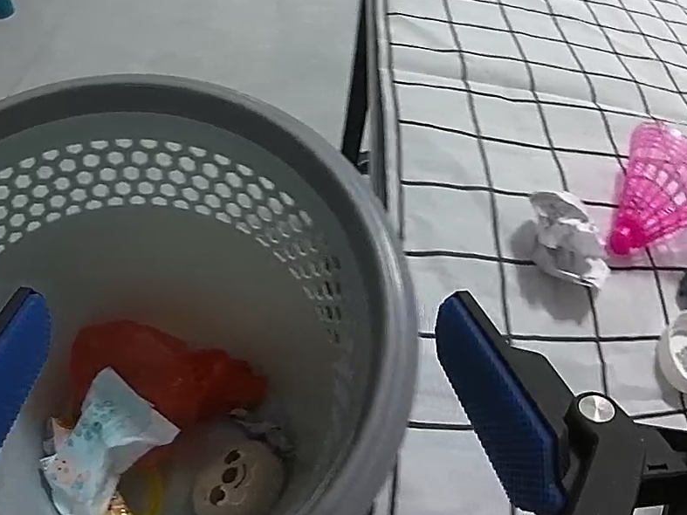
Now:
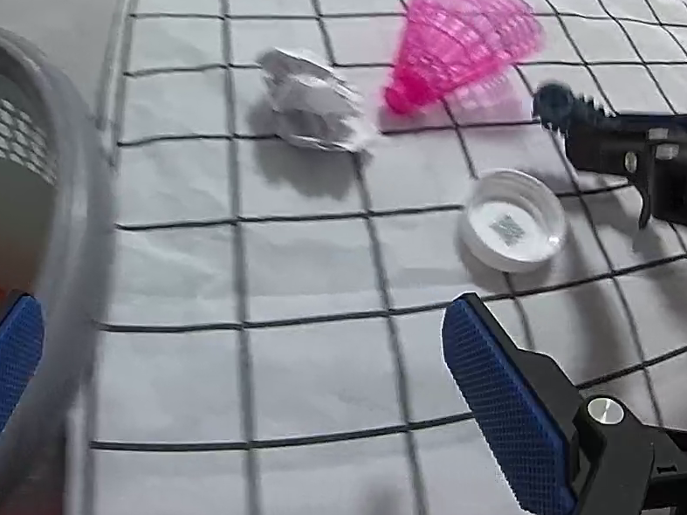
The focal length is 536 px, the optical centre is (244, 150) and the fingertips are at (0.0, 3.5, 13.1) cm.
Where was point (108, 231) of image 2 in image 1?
[414, 341]
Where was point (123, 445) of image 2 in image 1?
out of view
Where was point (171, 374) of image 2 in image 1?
[463, 466]
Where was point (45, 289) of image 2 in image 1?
[385, 397]
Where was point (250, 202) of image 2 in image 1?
[517, 322]
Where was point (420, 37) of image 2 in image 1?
[642, 189]
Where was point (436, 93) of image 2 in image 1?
[646, 239]
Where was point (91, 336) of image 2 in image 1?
[402, 433]
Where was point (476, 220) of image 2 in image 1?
[670, 349]
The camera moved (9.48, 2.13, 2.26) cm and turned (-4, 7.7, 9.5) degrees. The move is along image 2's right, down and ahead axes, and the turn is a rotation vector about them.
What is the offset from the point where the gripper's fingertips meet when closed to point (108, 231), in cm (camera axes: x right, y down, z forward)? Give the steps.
Match in image 1: (414, 341)
Lens distortion: too large to triangulate
Depth by eye: about 17.5 cm
Right of the camera: about -4.6 cm
Down from the camera: about 2.8 cm
Offset = (right, down, depth) - fingertips = (-4.6, 2.8, 17.5) - (0.0, 3.5, 13.1) = (-4.6, -0.7, 4.4) cm
Is that point where the fingertips would close? no
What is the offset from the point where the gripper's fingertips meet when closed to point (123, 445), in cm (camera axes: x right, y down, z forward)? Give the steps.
Match in image 1: out of view, so can't triangulate
Depth by eye: about 13.8 cm
Right of the camera: about -3.6 cm
Down from the camera: about 8.7 cm
Offset = (right, down, depth) - fingertips = (-3.6, 8.7, 13.8) - (0.0, 3.5, 13.1) = (-3.6, 5.2, 0.7) cm
Is that point where the fingertips would close? no
